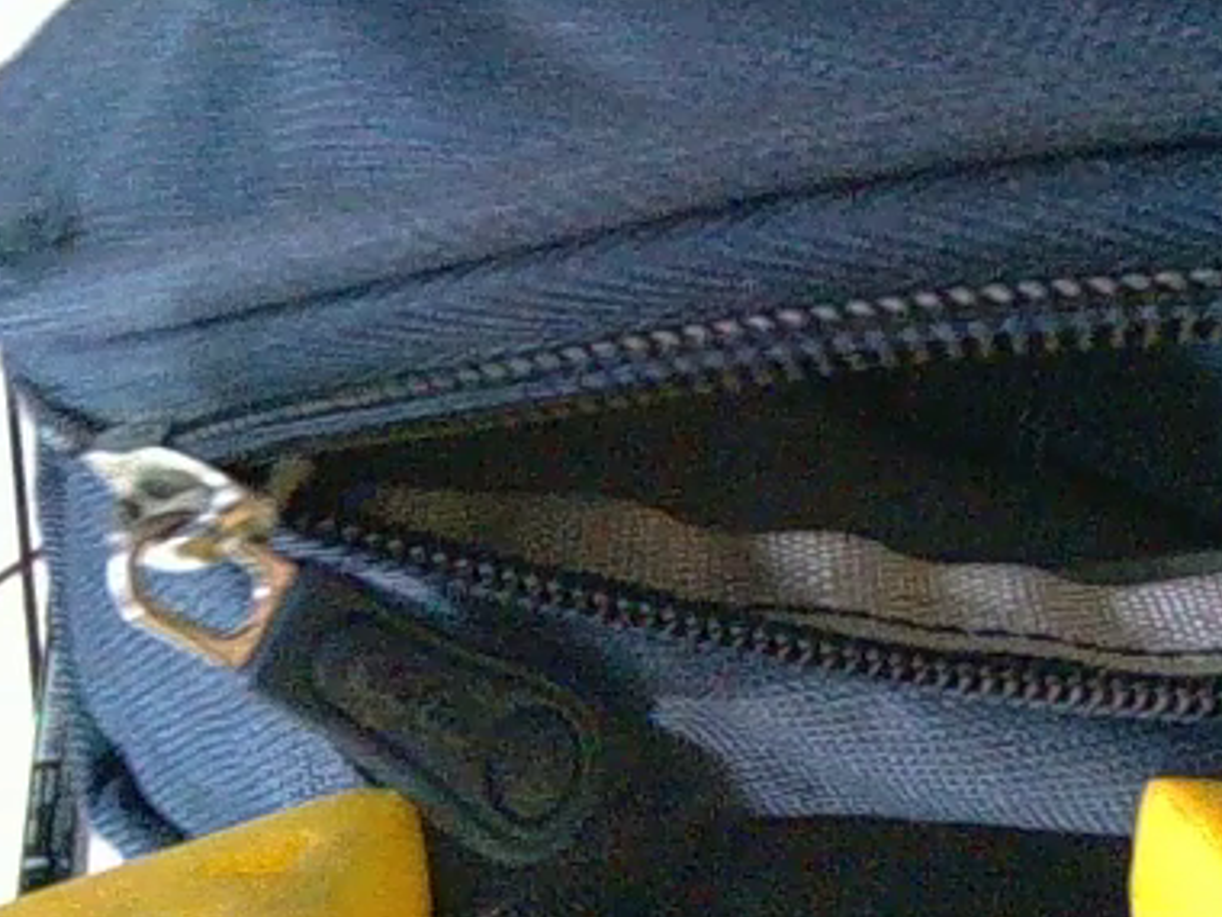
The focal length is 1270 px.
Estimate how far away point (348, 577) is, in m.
0.083
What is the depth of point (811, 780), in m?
0.096
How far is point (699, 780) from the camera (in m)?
0.097
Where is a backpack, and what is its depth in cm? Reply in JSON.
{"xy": [847, 242], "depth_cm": 6.7}
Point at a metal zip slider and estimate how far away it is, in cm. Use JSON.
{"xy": [451, 725], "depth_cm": 8.7}
